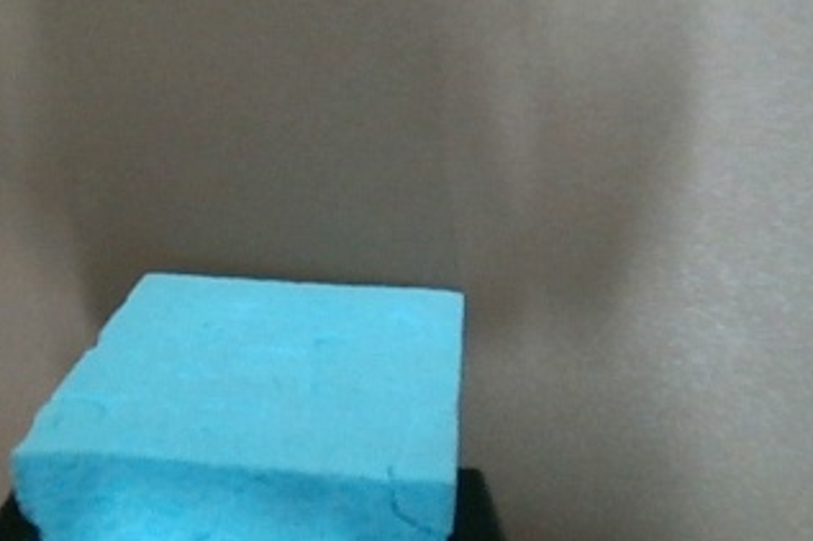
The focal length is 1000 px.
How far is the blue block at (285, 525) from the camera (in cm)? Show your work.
Actual size ≈ 5.3 cm
Endpoints: (39, 525), (450, 525)
Apparent size = 450 - 39 = 411 px
Depth = focal length · actual size / apparent size = 1000 · 5.3 / 411 = 12.9 cm
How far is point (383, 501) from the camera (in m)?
0.12
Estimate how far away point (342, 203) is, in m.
0.18
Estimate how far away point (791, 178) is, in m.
0.16
